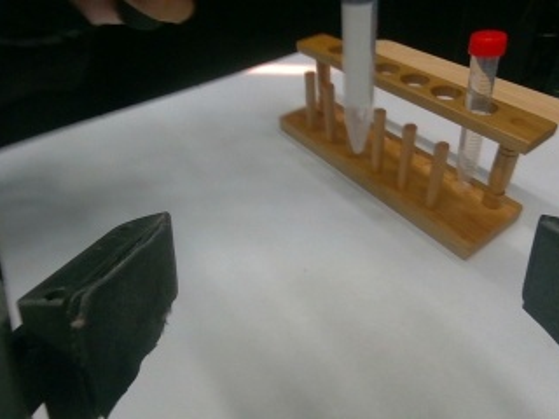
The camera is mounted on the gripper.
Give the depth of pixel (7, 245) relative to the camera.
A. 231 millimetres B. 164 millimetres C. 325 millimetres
C
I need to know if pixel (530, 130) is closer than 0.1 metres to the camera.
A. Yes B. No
B
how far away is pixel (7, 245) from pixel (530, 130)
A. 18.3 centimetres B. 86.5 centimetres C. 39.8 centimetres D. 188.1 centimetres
C
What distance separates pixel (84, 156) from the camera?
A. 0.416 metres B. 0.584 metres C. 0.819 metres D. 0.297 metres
A
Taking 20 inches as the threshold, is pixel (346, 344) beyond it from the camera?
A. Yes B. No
B
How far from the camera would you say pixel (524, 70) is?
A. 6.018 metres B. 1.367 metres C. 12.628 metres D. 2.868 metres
B
